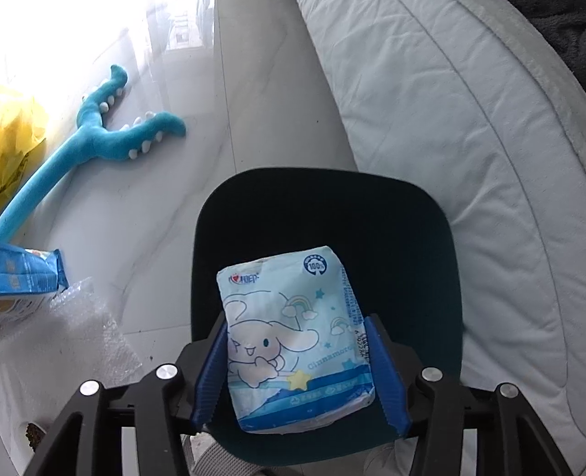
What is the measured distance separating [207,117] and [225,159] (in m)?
0.110

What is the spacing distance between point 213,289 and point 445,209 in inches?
8.05

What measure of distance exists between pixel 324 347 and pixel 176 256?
1.282ft

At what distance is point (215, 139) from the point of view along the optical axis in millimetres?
503

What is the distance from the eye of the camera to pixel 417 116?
8.94 inches

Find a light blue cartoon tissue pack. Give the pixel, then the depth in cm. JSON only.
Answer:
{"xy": [292, 342], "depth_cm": 10.4}

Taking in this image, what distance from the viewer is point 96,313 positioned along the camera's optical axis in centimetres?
37.1

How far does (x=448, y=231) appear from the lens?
0.227 meters

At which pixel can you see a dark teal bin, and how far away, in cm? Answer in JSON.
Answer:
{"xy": [447, 237], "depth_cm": 22.7}

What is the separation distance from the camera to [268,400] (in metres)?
0.089

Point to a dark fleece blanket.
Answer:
(575, 13)

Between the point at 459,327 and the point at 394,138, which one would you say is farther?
the point at 394,138

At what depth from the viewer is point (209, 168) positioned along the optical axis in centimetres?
48.6

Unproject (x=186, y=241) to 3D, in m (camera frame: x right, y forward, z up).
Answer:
(-0.178, 0.445, -0.004)

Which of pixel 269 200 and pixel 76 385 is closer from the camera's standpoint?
pixel 269 200

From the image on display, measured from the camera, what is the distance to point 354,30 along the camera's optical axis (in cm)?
27.3

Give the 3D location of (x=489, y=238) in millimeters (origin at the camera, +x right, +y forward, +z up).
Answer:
(155, 183, 1)

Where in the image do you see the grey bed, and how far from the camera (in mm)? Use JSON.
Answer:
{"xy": [461, 128], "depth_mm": 187}

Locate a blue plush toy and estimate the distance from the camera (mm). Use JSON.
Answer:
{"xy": [91, 146], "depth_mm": 399}

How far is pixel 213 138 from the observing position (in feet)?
1.648

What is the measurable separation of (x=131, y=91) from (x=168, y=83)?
8.6 cm

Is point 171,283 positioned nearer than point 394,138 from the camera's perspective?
No
